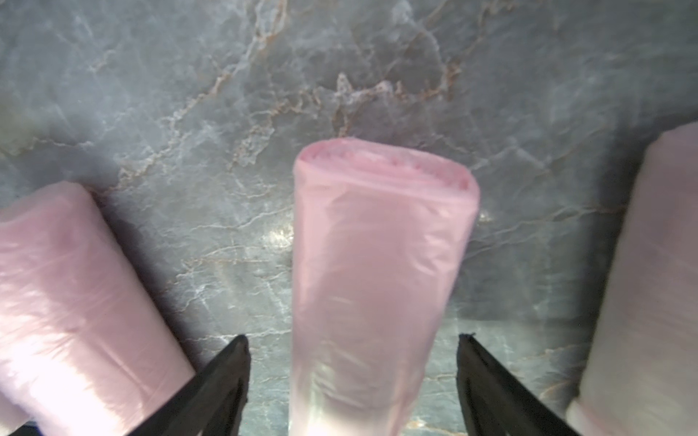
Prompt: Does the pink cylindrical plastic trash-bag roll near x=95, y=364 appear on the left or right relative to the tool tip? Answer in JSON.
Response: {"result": "left"}

